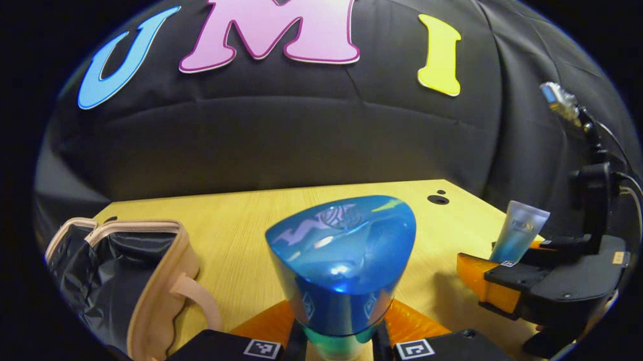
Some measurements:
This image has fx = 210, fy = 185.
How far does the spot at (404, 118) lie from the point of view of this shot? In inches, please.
about 17.8 inches

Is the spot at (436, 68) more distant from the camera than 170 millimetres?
yes

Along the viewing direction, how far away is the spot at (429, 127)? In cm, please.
about 47.8 centimetres

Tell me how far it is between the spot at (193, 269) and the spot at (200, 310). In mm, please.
about 64 millimetres

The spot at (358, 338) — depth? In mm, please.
about 66 millimetres

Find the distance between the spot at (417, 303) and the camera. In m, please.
about 0.176 metres

